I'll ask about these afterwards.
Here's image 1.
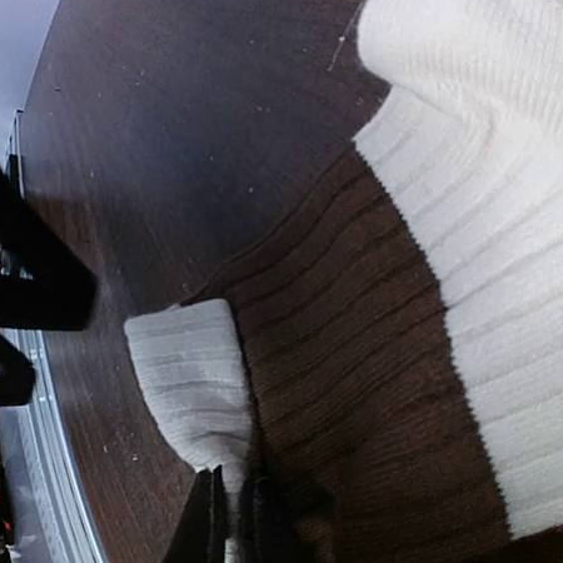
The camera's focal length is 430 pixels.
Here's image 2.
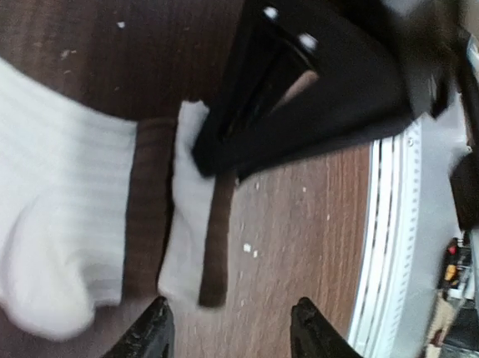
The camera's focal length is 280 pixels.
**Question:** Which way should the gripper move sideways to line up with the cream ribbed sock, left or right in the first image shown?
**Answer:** Right

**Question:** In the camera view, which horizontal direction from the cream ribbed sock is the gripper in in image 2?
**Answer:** Right

